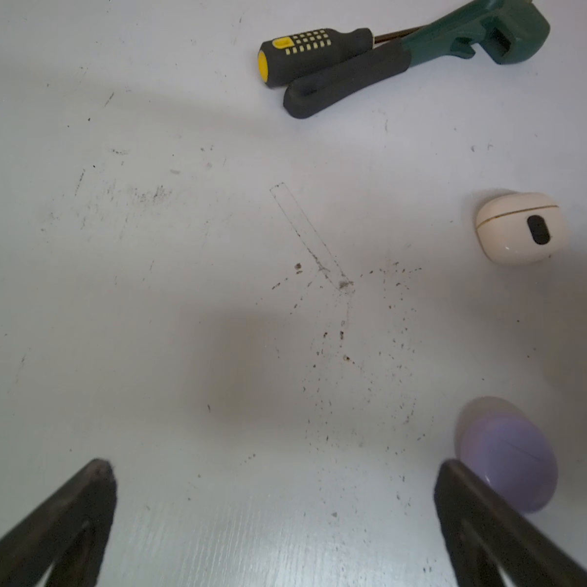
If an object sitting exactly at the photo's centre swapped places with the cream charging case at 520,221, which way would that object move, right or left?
right
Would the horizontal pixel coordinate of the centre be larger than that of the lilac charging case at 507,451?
no
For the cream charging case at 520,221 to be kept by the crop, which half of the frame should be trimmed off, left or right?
left
